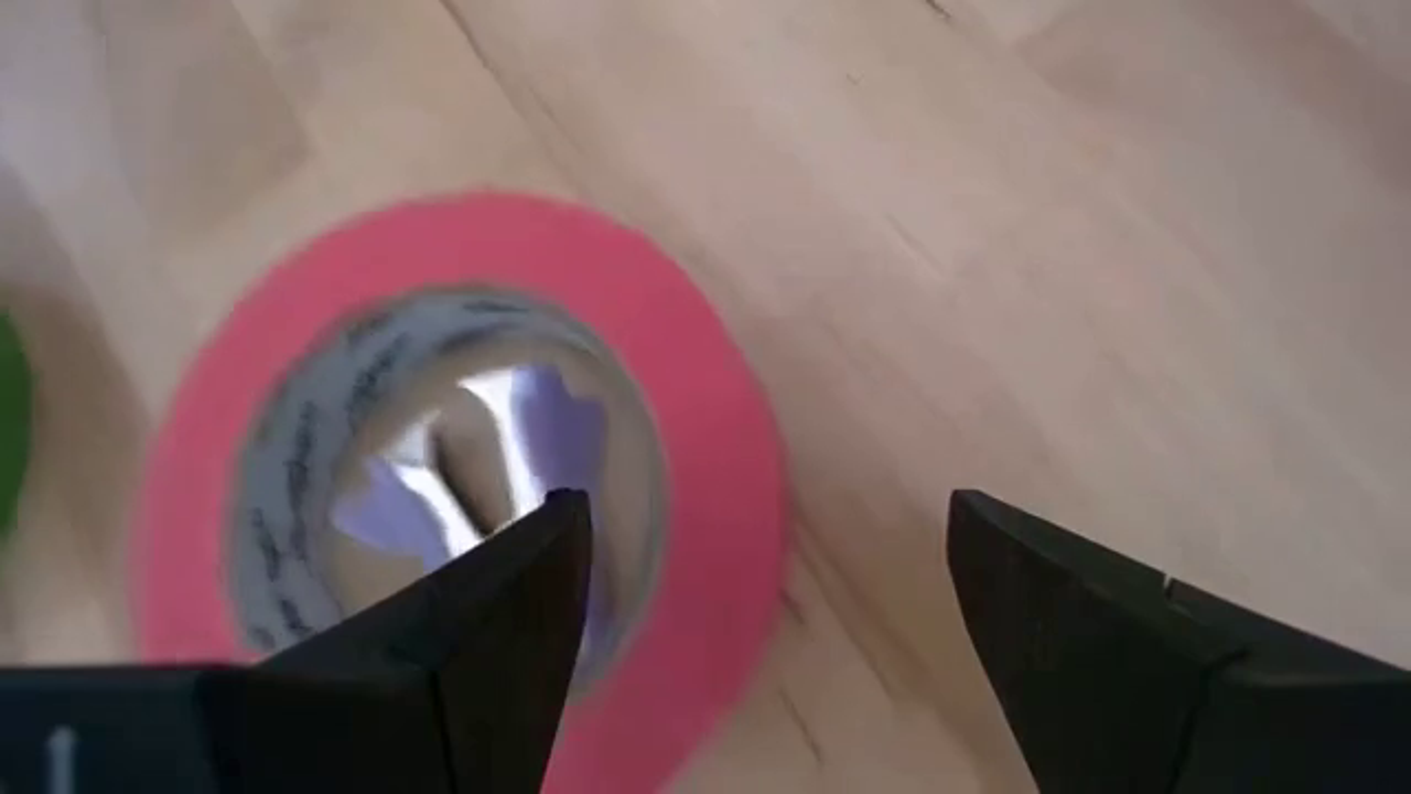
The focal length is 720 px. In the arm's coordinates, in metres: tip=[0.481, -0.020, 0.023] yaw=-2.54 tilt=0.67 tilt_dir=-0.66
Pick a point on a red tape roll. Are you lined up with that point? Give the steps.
Red tape roll: at (512, 243)
Going straight down, the gripper lands at: (777, 527)
Gap right in the image ≈ -0.046 m
Gap up in the image ≈ 0.051 m
Image right, in the arm's axes = (cos(yaw), sin(yaw)) = (cos(-2.54), sin(-2.54)) = (-0.824, -0.566)
Image up, in the arm's axes = (-sin(yaw), cos(yaw)) = (0.566, -0.824)
Move = gap right × image right + gap up × image up = -0.046 × (-0.824, -0.566) + 0.051 × (0.566, -0.824) = (0.067, -0.016) m
New position = tip + move = (0.481, -0.020) + (0.067, -0.016) = (0.548, -0.036) m
Distance to move = √(0.067² + (-0.016)²) = 0.069 m
Lined up (within 0.02 m)? 0.069 ≥ 0.02, so no
